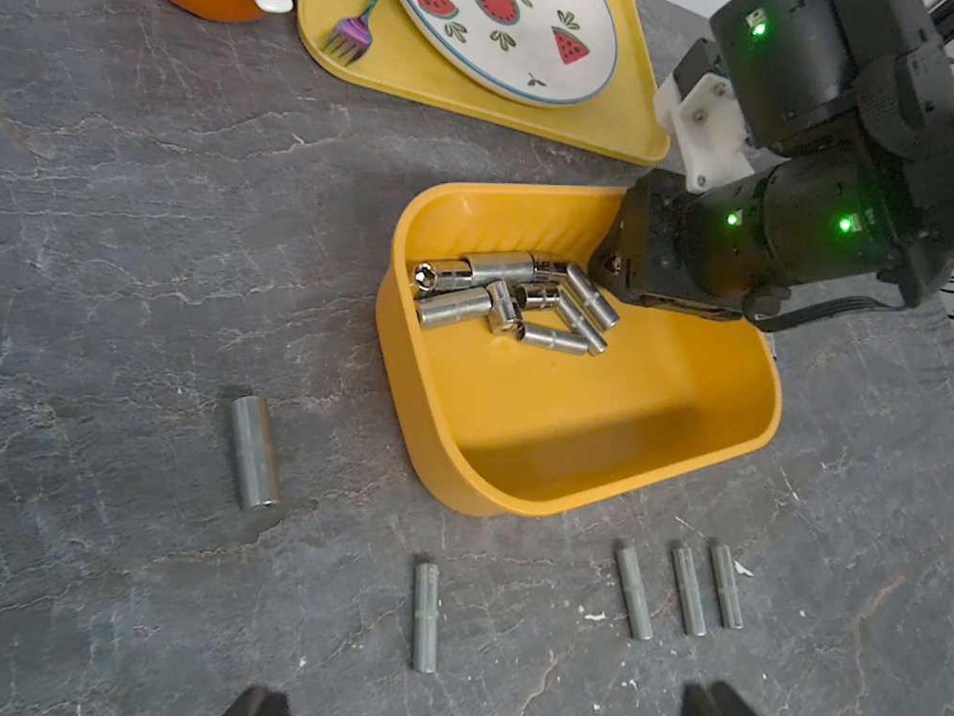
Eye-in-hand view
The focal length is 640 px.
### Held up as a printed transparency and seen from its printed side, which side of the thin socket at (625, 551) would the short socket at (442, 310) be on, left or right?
Left

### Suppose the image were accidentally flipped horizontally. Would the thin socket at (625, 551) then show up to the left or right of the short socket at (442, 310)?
Left

